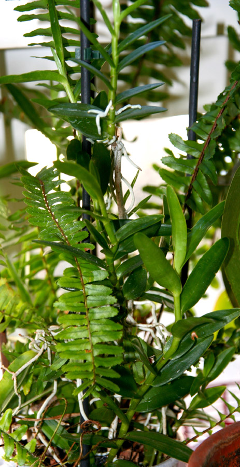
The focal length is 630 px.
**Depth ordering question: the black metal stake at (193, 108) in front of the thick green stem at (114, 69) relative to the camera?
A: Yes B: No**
B

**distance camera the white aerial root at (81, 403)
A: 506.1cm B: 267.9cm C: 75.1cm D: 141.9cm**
C

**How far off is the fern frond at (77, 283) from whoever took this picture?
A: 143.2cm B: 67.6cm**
B

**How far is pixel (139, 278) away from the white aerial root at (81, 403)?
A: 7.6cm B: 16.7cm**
B

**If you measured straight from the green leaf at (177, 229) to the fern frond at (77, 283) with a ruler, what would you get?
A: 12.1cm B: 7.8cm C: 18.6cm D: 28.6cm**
A

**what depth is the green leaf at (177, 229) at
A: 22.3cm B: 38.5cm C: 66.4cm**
C

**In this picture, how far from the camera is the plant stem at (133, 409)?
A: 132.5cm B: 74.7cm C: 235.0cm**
B

